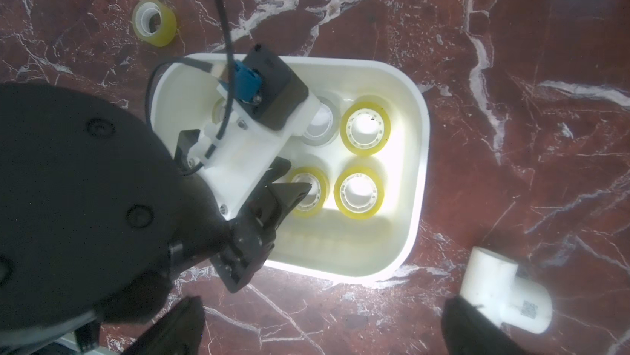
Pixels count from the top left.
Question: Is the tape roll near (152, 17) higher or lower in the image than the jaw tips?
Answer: Higher

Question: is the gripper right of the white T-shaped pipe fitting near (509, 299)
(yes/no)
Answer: No

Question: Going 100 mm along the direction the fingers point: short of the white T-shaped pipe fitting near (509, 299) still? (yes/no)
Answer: No

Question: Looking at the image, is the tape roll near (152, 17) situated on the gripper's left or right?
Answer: Left

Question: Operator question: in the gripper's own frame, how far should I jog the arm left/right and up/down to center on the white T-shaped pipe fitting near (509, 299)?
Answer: 0.154 m right, 0.097 m down

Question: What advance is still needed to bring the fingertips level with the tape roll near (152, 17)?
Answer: Around 0.287 m

